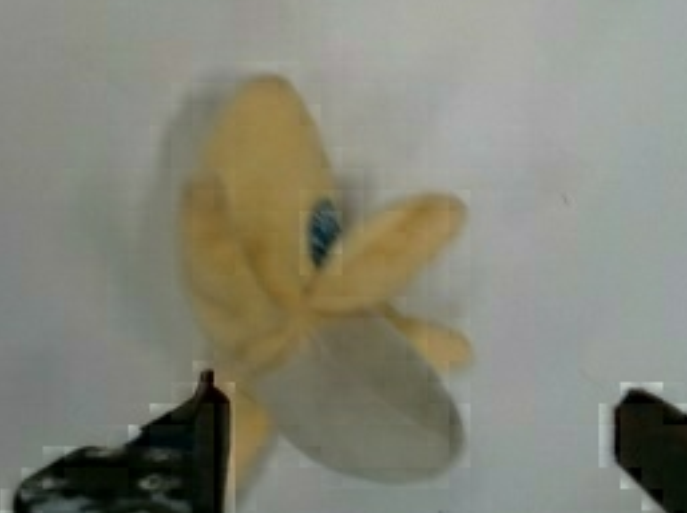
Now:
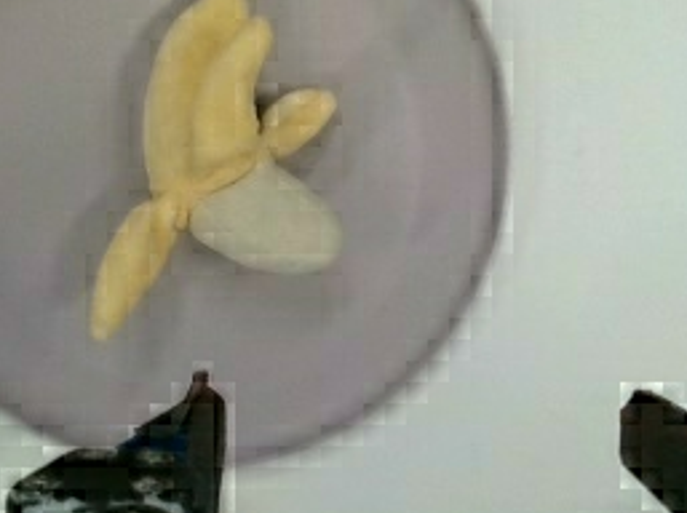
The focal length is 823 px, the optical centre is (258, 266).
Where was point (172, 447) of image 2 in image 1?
on the gripper
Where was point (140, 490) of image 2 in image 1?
on the gripper
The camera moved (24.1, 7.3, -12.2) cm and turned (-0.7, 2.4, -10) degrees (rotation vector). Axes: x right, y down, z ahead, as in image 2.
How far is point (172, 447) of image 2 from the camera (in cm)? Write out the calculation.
Same point in image 1: it moves with the camera, so can't triangulate
Estimated depth ≈ 12.8 cm
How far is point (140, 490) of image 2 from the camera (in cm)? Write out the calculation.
Same point in image 1: it moves with the camera, so can't triangulate
Estimated depth ≈ 11.1 cm
